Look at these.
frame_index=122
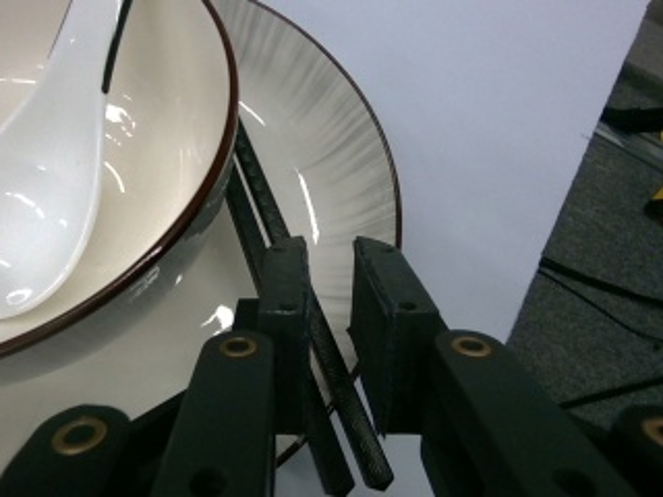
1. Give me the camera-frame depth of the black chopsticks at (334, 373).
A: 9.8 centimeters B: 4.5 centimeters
A
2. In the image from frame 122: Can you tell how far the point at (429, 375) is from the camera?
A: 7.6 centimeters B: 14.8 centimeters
A
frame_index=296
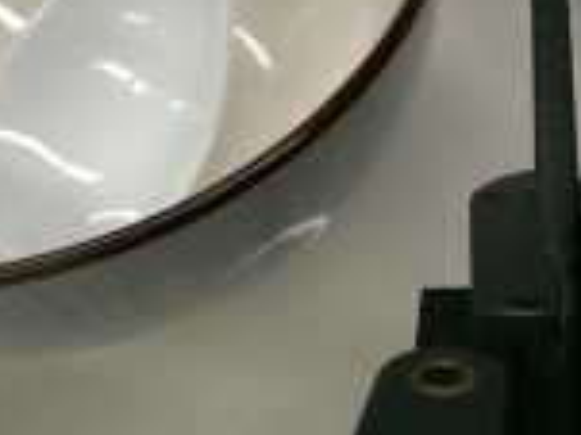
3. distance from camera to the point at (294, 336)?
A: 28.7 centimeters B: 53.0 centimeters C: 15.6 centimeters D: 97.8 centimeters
C
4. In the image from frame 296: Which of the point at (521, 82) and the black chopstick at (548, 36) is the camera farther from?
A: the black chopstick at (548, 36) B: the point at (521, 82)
B
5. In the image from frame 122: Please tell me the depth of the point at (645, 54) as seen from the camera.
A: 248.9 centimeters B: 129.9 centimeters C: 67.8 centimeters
B
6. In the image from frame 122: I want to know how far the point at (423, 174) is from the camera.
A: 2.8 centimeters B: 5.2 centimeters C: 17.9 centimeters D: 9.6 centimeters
C
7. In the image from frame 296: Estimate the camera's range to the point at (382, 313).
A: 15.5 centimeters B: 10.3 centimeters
A
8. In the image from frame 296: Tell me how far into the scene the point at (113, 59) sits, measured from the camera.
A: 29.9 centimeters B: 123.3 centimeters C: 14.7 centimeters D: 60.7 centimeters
C
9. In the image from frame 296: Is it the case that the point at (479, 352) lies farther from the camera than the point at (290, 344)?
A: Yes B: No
B
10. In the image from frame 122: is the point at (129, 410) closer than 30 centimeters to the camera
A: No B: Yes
B
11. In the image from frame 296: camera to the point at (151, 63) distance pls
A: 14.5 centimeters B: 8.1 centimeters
A
